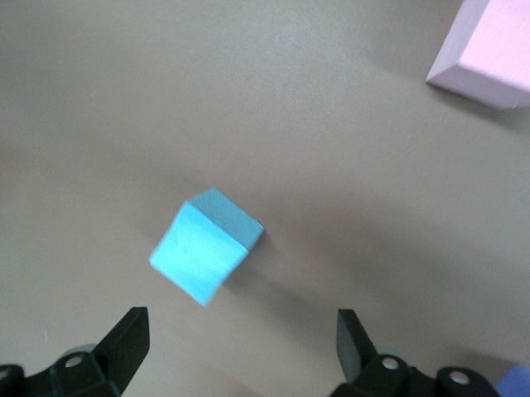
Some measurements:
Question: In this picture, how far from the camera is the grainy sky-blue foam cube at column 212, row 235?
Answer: 24.3 cm

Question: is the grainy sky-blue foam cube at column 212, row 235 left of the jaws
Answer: yes

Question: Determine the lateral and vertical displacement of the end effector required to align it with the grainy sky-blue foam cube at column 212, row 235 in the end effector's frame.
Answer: left by 3.0 cm and up by 2.3 cm

